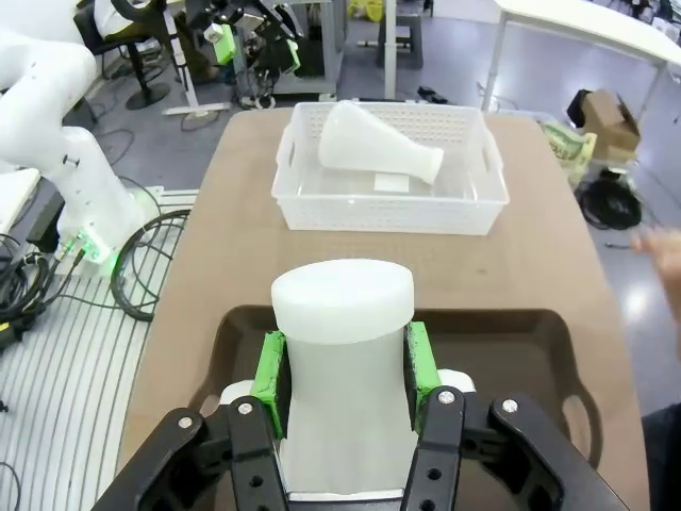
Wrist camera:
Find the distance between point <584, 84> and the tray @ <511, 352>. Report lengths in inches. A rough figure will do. They're about 123in apart.
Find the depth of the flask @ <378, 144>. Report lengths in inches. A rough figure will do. 20in from the camera.
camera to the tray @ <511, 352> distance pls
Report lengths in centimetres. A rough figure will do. Maybe 39cm.
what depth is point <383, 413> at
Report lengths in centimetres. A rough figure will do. Roughly 14cm.
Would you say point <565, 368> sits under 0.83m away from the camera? Yes.
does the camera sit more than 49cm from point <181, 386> No.
